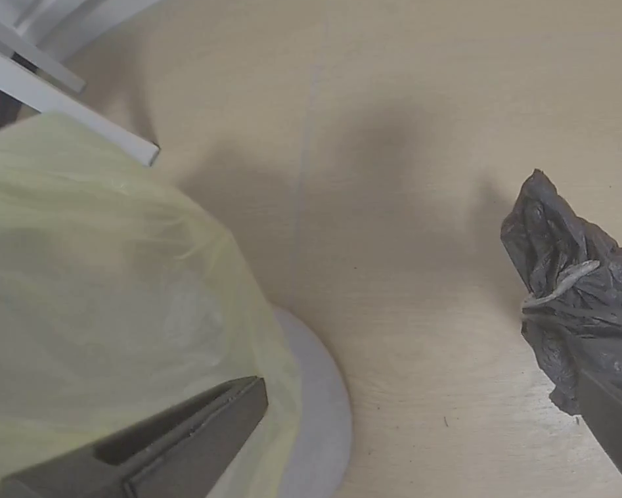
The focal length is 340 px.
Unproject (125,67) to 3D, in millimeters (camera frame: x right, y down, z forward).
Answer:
(-333, -290, 523)

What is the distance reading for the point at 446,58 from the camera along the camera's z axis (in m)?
0.254

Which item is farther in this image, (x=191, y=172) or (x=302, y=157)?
(x=191, y=172)

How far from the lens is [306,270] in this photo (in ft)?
0.934

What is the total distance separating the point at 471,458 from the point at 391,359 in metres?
0.091

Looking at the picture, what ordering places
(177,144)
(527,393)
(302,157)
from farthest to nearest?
(177,144) → (302,157) → (527,393)

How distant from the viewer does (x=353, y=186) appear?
277 mm

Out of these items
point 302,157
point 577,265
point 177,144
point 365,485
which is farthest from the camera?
point 177,144

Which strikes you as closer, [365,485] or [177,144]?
[365,485]

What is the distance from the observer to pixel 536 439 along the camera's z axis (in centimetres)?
18.1

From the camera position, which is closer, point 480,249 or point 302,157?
point 480,249

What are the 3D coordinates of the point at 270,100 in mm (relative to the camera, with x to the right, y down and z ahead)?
(-46, -149, 338)

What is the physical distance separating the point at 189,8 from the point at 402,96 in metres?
0.426

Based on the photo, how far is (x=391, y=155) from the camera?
264 millimetres

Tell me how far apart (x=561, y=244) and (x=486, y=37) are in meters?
0.227

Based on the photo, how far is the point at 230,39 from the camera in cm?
39.7

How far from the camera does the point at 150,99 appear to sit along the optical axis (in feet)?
1.485

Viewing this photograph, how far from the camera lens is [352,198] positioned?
0.903 ft

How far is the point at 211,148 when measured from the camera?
0.364 m

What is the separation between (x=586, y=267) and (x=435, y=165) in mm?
156

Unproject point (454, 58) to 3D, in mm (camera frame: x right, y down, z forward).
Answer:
(118, -168, 251)

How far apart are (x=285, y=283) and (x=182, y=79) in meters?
0.320

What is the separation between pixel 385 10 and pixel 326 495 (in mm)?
446
